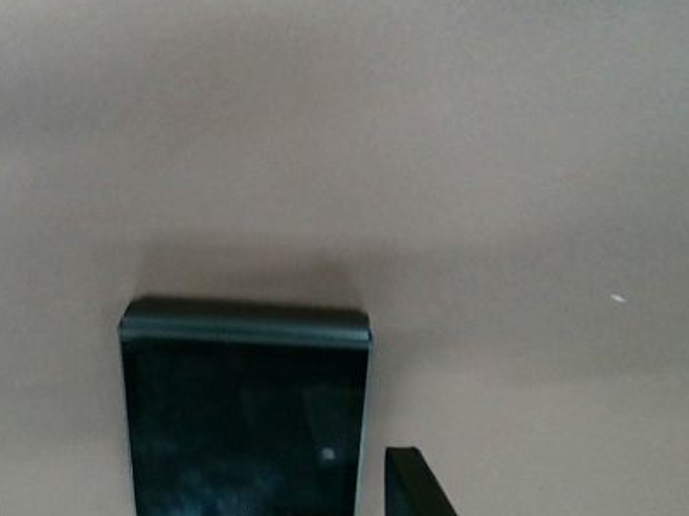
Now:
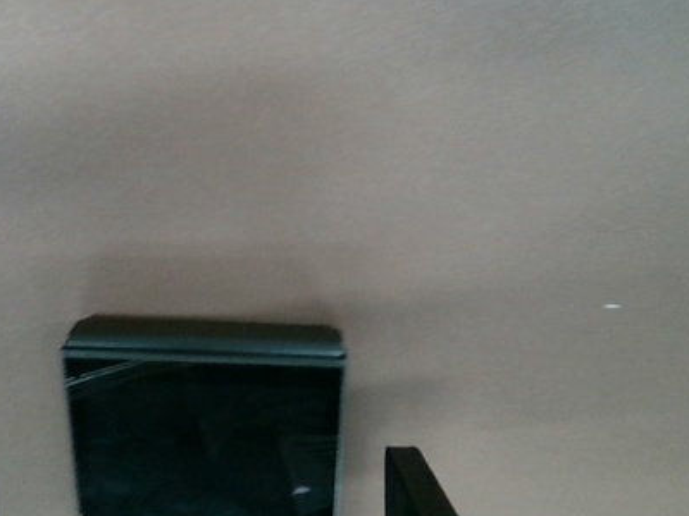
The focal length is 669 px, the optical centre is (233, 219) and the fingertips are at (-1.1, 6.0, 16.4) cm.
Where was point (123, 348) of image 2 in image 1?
[172, 327]
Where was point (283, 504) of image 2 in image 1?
[311, 464]
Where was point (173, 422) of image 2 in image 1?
[215, 391]
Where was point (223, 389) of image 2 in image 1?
[261, 364]
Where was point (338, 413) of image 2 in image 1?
[364, 387]
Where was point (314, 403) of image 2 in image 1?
[342, 378]
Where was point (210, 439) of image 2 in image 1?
[248, 404]
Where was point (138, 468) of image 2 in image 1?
[184, 429]
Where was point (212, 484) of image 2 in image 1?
[249, 445]
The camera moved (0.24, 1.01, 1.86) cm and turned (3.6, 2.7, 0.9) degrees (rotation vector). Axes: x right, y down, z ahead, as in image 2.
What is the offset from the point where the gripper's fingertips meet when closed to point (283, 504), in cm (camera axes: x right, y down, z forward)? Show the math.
Match in image 1: (311, 464)
Lens distortion: small
Without the rotation = (311, 464) rotated by (-3.6, -2.7, -0.9) degrees = (285, 511)
Parallax in y = 511 − 504 = 7 px, too small to triangulate
Depth ≈ 17.6 cm
Right of the camera = (x − centre x) × depth ÷ focal length = (283 − 233) × 17.6 ÷ 669 = 1.3 cm
Down from the camera = (y − centre y) × depth ÷ focal length = (504 − 219) × 17.6 ÷ 669 = 7.5 cm
Offset = (right, down, depth) − fingertips = (1.3, 7.5, 17.6) − (-1.1, 6.0, 16.4) = (2.4, 1.5, 1.2) cm
Between the fingers? maybe
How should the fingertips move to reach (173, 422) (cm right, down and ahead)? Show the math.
Match in image 1: (215, 391)
Lens distortion: small
Without the rotation = (215, 391) rotated by (-3.6, -2.7, -0.9) degrees = (186, 438)
Parallax in y = 438 − 422 = 16 px
Pixels from centre = 438 − 219 = 219 px
Depth = (focal length × move down − pixels from centre × move ahead) ÷ parallax = (669 × 1.01 − 219 × 1.86) ÷ 16 = (675.69 − 407.34) ÷ 16 = 268.35 ÷ 16 = 16.8 cm
Right of the camera = (x − centre x) × depth ÷ focal length = (173 − 233) × 16.8 ÷ 669 = -1.5 cm
Down from the camera = (y − centre y) × depth ÷ focal length = (422 − 219) × 16.8 ÷ 669 = 5.1 cm
Offset = (right, down, depth) − fingertips = (-1.5, 5.1, 16.8) − (-1.1, 6.0, 16.4) = (-0.4, -0.9, 0.4) cm
Between the fingers? maybe
